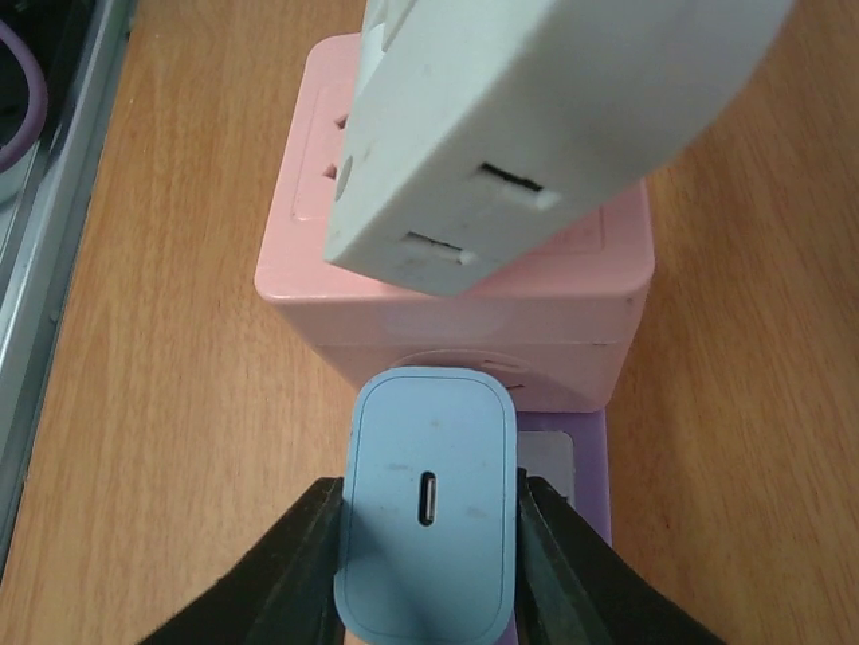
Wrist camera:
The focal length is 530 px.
Question: From fingertips to the pink socket, what's the distance? I need it in millimetres.
Answer: 40

Question: How far is the blue plug from the end of the gripper fingers? I need it in millimetres.
Answer: 13

